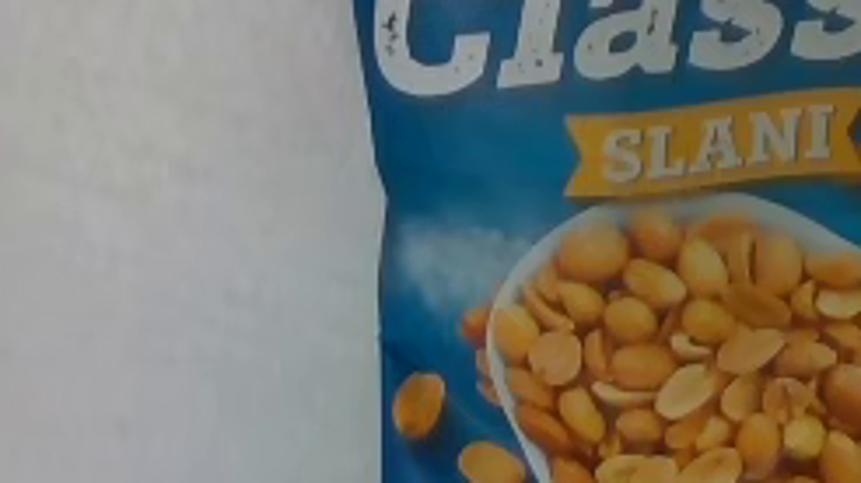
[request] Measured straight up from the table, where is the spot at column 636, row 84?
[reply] Its height is 3.5 centimetres.
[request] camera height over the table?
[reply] It's 41.0 centimetres up.
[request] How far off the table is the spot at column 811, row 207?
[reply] Its height is 3.9 centimetres.
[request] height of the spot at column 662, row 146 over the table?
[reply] Its height is 3.6 centimetres.
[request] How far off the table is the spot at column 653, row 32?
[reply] Its height is 3.6 centimetres.
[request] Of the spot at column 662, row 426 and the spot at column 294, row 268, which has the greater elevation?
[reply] The spot at column 662, row 426 is higher.
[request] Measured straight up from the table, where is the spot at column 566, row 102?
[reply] It's 3.4 centimetres up.
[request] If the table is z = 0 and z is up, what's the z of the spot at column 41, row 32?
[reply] Its height is 0.0 centimetres.
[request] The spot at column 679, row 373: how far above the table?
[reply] It's 3.0 centimetres up.
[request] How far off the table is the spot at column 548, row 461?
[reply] It's 2.2 centimetres up.
